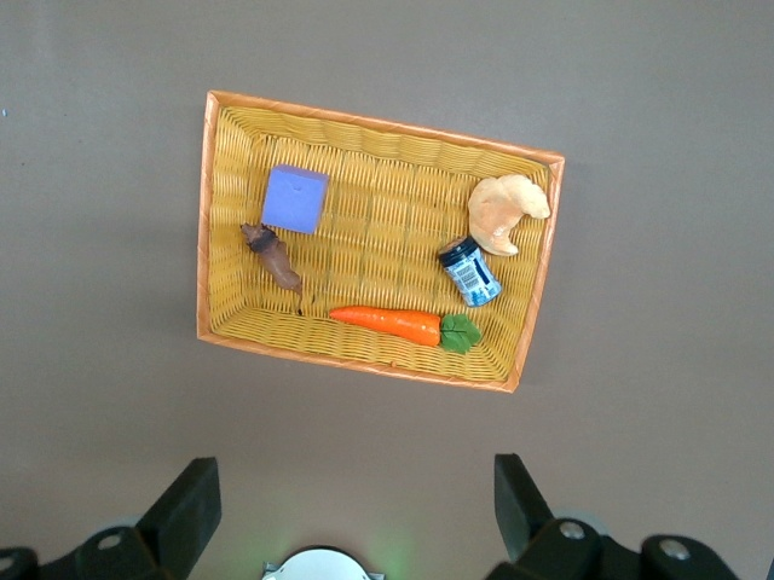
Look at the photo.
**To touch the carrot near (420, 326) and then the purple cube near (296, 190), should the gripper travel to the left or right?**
left

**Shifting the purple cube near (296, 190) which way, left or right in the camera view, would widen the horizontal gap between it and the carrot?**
left

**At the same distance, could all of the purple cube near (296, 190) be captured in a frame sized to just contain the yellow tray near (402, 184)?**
yes

